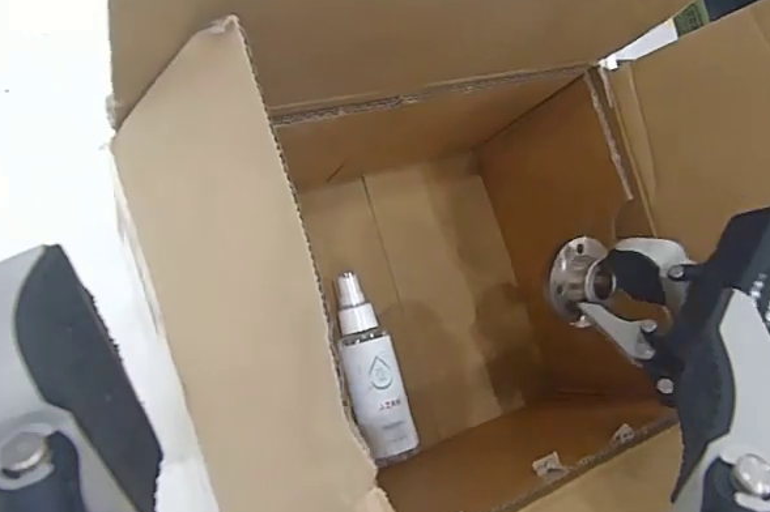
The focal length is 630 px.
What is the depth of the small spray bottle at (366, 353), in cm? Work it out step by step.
True size ≈ 14.1 cm
Edge pixels: (343, 272), (396, 460)
Size in pixels = √((396 - 343)² + (460 - 272)²) = 195 px
Depth = focal length × true size / size in pixels = 630 × 14.1 / 195 = 45.6 cm
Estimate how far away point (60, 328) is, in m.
0.095
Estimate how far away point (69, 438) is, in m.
0.081
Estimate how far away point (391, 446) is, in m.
0.443
